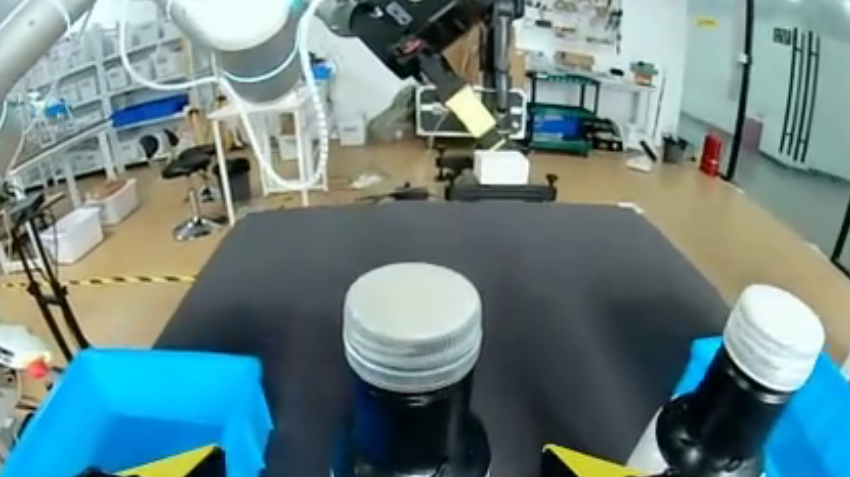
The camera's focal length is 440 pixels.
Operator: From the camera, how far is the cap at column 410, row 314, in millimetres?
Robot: 115
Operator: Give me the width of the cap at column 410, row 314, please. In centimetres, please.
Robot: 3.6
